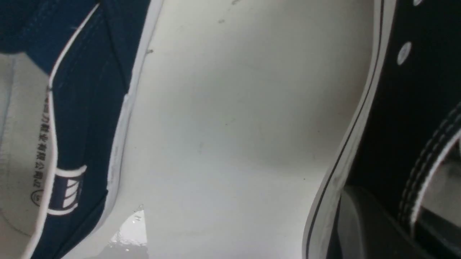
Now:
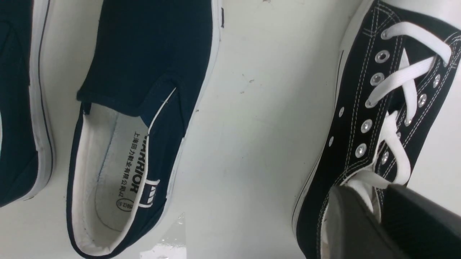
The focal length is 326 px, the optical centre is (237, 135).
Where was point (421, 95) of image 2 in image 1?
out of view
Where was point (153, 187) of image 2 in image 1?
[72, 180]
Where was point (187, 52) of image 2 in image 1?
out of view
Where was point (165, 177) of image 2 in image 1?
[98, 160]
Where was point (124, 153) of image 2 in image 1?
[34, 120]
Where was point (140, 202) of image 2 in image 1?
[50, 207]
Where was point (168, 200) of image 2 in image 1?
[111, 193]
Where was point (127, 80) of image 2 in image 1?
out of view
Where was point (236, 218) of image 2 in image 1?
[216, 209]
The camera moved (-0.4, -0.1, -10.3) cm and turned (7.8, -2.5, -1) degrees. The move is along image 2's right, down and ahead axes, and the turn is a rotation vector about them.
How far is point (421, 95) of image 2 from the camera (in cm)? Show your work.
Same point in image 1: out of view, so can't triangulate
Depth by eye ≈ 24.1 cm
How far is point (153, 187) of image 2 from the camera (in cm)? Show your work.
Same point in image 1: (72, 180)
Lens distortion: small
With the camera's turn undone = (72, 180) rotated by (-7.8, 2.5, 1) degrees = (84, 222)
Shift in x = 84 − 153 = -69 px
Pixels from centre = 84 − 237 = -153 px
Depth = (focal length × move right − pixels from centre × move ahead) ÷ shift = (326 × (-0.4) − (-153) × (-10.3)) ÷ (-69) = (-130.4 − 1575.9) ÷ (-69) = -1706.3 ÷ (-69) = 24.7 cm
